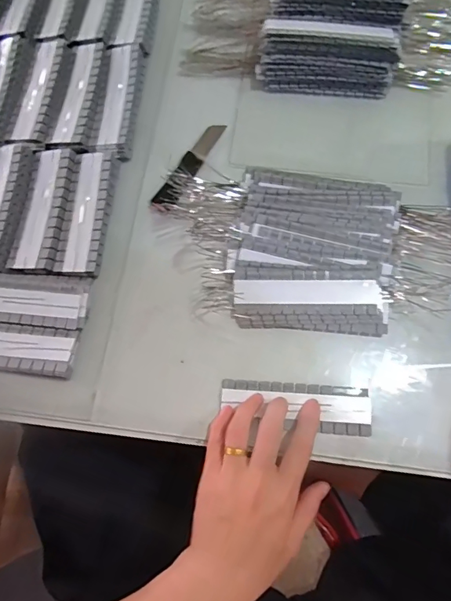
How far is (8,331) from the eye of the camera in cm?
40.4

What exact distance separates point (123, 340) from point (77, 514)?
23.7 centimetres

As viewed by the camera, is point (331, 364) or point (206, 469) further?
point (331, 364)

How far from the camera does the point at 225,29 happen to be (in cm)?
50.6

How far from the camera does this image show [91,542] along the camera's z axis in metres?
0.505

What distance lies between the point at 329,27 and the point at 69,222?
330 mm

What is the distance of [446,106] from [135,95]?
0.328 meters

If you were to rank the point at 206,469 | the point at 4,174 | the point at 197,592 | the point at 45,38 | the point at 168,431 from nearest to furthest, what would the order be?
the point at 197,592 < the point at 206,469 < the point at 168,431 < the point at 4,174 < the point at 45,38

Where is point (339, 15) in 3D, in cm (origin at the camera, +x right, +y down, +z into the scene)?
(11.8, -29.5, 45.4)

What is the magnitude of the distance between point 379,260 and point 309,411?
14.9 centimetres

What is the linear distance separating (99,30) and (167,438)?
0.445 meters

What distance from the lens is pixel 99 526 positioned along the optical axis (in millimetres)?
510

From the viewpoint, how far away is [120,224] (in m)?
0.439

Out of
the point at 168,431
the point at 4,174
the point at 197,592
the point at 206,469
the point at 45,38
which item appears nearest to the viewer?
the point at 197,592

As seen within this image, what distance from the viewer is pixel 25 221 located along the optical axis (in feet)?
1.413

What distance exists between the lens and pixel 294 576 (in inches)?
20.99

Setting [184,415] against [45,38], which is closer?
[184,415]

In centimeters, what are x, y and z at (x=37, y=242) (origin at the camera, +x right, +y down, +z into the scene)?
(-17.4, -5.4, 41.8)

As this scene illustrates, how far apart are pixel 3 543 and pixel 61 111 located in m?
0.841

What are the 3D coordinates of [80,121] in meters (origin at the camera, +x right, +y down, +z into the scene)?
(-0.148, -0.183, 0.456)

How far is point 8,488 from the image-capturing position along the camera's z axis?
2.894 feet

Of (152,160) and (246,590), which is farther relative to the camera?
(152,160)

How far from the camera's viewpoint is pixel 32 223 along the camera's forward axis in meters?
0.428
